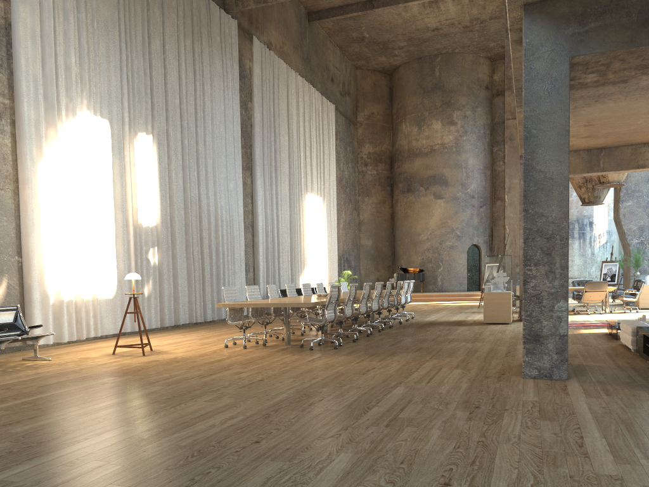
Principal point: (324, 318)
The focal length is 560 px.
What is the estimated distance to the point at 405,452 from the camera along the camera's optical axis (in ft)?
11.6

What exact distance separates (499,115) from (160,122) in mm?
19807

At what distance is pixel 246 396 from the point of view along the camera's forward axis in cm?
536

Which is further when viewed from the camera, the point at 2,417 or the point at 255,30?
the point at 255,30

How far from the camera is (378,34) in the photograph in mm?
24003

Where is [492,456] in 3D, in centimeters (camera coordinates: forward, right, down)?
(340, 102, 84)

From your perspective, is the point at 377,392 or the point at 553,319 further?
the point at 553,319

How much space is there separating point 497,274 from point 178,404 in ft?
65.4

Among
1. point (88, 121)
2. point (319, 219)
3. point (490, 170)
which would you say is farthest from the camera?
point (490, 170)

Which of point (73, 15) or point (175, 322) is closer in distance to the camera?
point (73, 15)

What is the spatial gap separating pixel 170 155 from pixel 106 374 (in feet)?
25.9

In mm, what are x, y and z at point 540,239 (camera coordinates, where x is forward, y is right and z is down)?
(5792, 2244, -826)

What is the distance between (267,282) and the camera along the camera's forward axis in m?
18.2

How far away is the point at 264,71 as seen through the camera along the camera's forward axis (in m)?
17.9

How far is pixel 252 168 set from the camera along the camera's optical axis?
17513mm

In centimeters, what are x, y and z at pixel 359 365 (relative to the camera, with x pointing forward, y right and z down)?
(710, 45, 59)

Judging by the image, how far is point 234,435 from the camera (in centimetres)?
401

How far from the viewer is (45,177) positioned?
32.6 feet

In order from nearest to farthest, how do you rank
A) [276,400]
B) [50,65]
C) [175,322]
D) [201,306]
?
[276,400] < [50,65] < [175,322] < [201,306]

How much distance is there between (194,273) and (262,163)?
5.53m

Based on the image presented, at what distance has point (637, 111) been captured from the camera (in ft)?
31.5

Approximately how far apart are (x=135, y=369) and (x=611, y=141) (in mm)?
10584

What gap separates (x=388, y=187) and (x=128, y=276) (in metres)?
22.2
